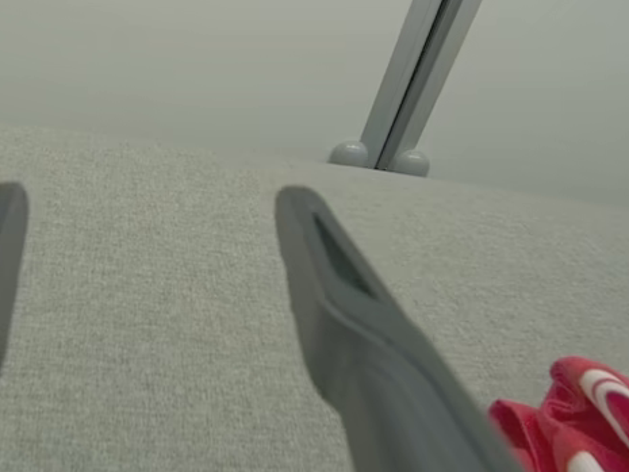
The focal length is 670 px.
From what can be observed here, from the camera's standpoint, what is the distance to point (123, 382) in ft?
0.755

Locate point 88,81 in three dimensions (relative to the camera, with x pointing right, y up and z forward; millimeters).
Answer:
(-229, 158, 645)

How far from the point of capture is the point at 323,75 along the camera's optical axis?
690 millimetres

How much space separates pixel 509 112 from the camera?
761 millimetres

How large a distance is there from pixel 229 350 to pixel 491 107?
0.571 m

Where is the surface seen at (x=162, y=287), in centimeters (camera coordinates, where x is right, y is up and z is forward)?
(-6.3, -2.2, 27.6)

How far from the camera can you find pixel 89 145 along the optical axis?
0.364m

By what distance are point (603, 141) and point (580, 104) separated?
2.33 inches

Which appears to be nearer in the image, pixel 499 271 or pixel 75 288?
pixel 75 288

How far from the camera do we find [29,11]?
1.938 ft

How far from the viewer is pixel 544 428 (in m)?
0.241

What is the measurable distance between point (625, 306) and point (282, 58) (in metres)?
0.412

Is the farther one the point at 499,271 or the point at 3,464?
the point at 499,271

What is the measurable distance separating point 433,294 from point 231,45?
411 mm

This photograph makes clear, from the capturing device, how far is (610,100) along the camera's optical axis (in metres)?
0.772

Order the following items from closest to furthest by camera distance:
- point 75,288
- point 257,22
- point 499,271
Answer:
point 75,288 → point 499,271 → point 257,22

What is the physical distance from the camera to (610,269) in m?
0.396

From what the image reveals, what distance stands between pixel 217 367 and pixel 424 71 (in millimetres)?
543

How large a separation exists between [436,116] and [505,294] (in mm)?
437

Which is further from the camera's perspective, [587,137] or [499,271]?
[587,137]

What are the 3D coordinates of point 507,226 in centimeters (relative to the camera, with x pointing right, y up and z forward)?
(10.8, 0.7, 41.2)

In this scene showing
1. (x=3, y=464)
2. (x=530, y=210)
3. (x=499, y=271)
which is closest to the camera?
(x=3, y=464)

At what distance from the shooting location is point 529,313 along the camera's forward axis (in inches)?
13.25
